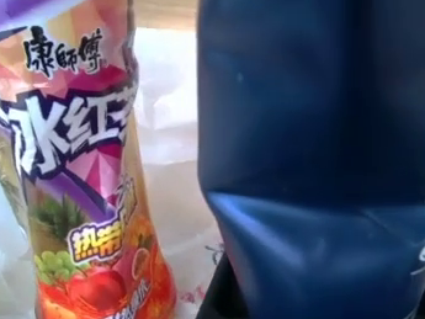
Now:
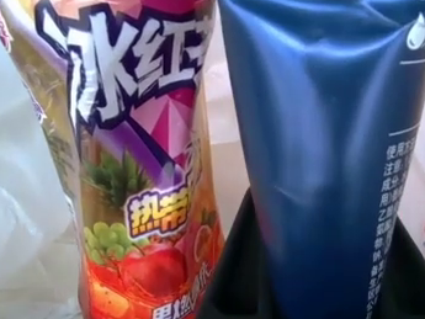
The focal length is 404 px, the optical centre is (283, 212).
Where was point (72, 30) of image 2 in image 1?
[11, 109]
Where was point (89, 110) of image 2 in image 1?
[30, 166]
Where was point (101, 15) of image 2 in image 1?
[34, 98]
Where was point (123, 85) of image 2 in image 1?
[58, 146]
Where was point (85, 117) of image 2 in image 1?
[28, 171]
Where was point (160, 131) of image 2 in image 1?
[93, 177]
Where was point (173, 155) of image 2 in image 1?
[105, 196]
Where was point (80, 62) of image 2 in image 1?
[20, 132]
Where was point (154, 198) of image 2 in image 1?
[92, 231]
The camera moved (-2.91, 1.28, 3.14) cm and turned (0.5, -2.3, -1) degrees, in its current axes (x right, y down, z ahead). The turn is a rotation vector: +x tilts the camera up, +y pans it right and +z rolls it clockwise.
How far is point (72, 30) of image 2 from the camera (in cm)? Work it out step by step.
Same point in image 1: (11, 109)
Lens distortion: too large to triangulate
Estimated depth: about 9.8 cm
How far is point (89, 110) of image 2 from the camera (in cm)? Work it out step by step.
Same point in image 1: (30, 166)
Lens distortion: small
With the camera's turn undone = (30, 166) rotated by (-0.5, 2.3, 1) degrees = (53, 166)
Shift in y = 166 - 110 = 56 px
Pixels from centre = 166 - 212 = -46 px
Depth = (focal length * move down - pixels from centre * move ahead) / shift = (404 * 1.28 - (-46) * 3.14) / 56 = (517.12 - (-144.44)) / 56 = 661.56 / 56 = 11.8 cm
